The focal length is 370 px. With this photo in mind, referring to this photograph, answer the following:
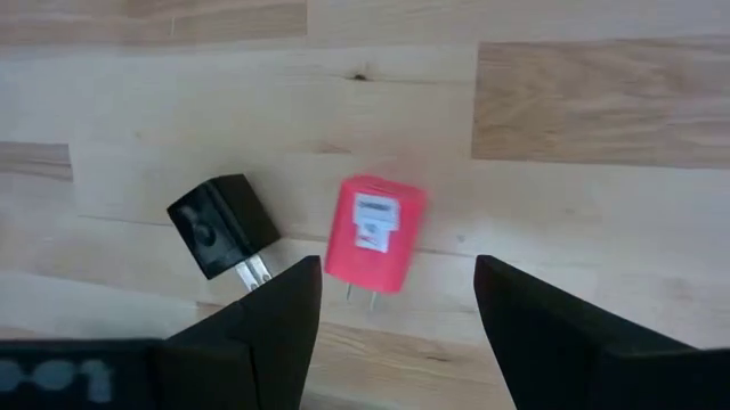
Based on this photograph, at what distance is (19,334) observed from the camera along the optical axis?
0.866 feet

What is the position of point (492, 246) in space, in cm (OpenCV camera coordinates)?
(5.4, 1.7, 16.1)

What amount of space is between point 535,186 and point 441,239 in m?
0.04

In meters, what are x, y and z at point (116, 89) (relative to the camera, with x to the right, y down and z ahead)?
(-0.136, -0.065, 0.199)

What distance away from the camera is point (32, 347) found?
1.38 inches

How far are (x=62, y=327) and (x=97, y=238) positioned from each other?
0.264ft

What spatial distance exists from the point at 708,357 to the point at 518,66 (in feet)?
0.42

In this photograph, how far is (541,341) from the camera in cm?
7.3

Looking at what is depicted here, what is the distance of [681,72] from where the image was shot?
0.429 ft

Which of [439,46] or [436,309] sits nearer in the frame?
[439,46]

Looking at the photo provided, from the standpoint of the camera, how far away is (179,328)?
22.1 cm

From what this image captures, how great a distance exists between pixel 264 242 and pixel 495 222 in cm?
10.4

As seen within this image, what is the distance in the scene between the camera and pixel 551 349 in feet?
0.23

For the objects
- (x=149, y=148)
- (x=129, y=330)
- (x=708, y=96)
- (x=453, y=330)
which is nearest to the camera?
(x=708, y=96)

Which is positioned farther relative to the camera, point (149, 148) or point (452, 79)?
point (149, 148)

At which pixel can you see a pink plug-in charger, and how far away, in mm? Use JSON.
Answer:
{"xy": [375, 232], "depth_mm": 139}

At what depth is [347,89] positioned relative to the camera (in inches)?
6.49

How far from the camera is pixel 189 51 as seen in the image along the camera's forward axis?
0.598ft
